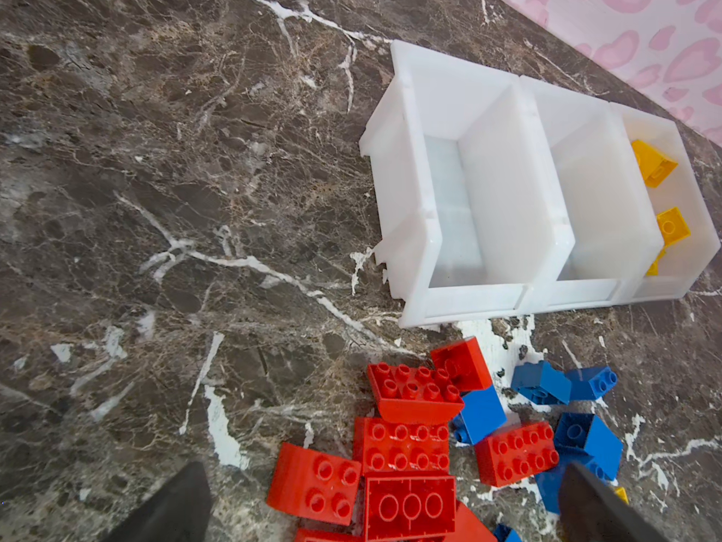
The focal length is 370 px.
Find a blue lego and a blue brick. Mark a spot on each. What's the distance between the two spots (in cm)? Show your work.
Blue lego: pixel (483, 416), depth ≈ 27.6 cm
Blue brick: pixel (592, 381), depth ≈ 30.3 cm
Offset in the image plane ≈ 9.9 cm
Depth offset = 30.3 − 27.6 = 2.7 cm
Total distance = √(offset in the image plane² + depth offset²) = √(9.9² + 2.7²) = 10.3 cm
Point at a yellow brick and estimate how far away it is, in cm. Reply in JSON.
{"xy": [657, 166], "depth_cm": 39.6}
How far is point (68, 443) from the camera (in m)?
0.18
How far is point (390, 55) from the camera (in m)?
0.36
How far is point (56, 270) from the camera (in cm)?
20.2
